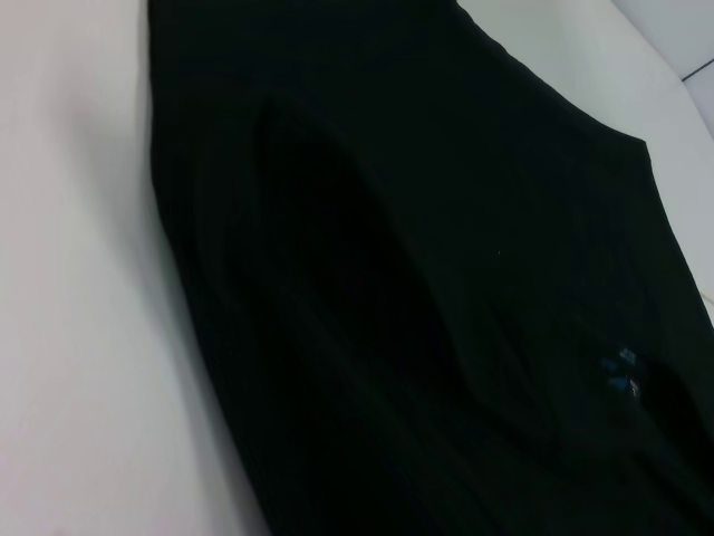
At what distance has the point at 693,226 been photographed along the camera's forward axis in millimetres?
695

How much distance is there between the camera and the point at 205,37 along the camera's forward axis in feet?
0.88

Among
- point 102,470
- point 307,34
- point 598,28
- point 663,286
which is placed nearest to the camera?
point 102,470

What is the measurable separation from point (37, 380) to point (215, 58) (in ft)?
0.50

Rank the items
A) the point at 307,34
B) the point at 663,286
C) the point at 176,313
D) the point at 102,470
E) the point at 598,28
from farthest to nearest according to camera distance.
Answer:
1. the point at 598,28
2. the point at 663,286
3. the point at 307,34
4. the point at 176,313
5. the point at 102,470

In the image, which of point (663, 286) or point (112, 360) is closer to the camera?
point (112, 360)

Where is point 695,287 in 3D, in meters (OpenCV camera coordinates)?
(0.302, 0.013, 0.598)

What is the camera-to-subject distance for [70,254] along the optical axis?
0.18m

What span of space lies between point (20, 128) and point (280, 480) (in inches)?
4.80

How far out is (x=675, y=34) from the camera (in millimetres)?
1035

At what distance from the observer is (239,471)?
185mm

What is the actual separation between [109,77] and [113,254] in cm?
6.7

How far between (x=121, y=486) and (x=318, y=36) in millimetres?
258

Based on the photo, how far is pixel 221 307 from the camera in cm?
20.5

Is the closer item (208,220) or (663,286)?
(208,220)

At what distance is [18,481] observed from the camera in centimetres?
14.5

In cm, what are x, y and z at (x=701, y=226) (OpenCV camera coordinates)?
(36.9, -4.8, 72.0)

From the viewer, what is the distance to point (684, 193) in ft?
2.41

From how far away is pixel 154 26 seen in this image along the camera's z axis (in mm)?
249

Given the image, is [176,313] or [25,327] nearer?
[25,327]

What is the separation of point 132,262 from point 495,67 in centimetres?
38.4

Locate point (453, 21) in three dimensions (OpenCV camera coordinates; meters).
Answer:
(0.074, -0.178, 0.485)

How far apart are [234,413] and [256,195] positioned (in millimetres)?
78
